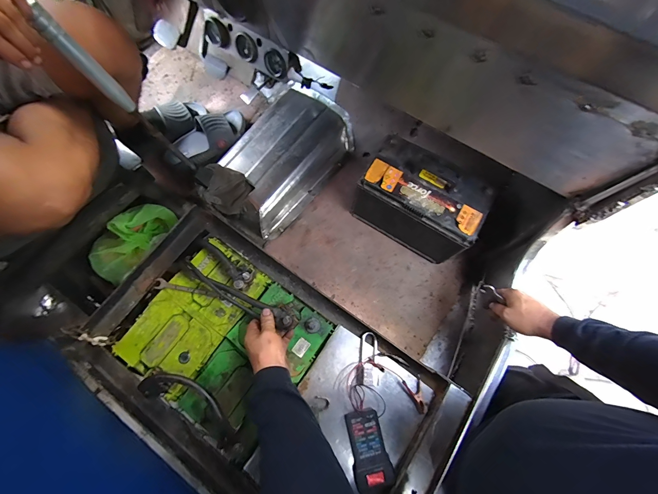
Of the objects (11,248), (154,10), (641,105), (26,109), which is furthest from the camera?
(154,10)

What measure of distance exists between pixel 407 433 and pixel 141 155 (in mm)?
970

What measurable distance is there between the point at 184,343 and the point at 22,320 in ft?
1.585

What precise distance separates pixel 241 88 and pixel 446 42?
77.3cm

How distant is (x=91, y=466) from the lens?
0.383 metres

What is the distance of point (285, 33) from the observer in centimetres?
54.2

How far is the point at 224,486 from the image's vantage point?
492 millimetres

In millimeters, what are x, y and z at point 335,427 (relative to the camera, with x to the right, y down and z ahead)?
(13, 330, 525)

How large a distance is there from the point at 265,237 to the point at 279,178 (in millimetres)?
175

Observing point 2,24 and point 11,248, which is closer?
point 2,24

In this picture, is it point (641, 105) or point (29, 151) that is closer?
point (641, 105)

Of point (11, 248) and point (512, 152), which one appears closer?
point (512, 152)

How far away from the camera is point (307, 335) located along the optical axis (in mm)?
578

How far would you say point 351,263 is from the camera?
2.652 ft

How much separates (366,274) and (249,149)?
0.495 meters

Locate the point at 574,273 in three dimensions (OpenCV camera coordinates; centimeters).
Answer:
(108.3, 11.7, 126.6)

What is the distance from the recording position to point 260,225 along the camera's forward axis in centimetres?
82.0

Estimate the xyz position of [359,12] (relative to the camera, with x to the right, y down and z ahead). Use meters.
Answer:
(0.045, -0.346, 0.424)

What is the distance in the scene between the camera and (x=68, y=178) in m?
0.456

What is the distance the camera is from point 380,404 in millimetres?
540

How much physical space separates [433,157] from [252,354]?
56.0 cm

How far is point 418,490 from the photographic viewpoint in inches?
19.81

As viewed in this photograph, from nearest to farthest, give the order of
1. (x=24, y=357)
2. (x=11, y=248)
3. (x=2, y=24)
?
(x=2, y=24), (x=24, y=357), (x=11, y=248)
